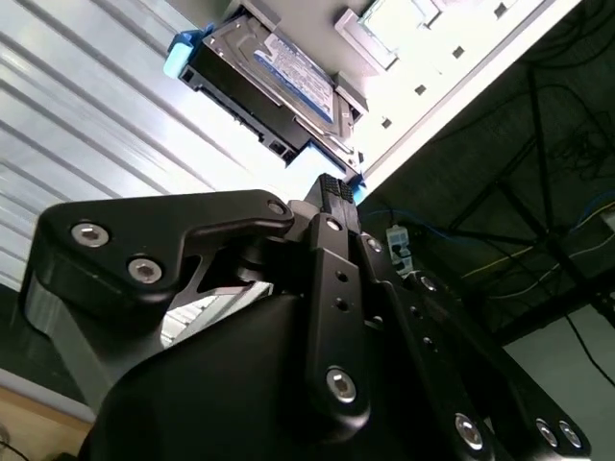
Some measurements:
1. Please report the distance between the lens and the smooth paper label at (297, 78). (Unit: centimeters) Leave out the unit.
23.3
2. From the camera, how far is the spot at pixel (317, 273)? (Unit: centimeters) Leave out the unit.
9.1
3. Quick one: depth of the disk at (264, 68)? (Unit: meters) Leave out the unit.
0.201
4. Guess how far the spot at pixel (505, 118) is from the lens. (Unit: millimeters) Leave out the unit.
1156
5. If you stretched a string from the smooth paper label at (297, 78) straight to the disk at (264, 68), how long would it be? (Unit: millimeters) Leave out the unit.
37
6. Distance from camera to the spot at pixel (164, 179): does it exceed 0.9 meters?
No.
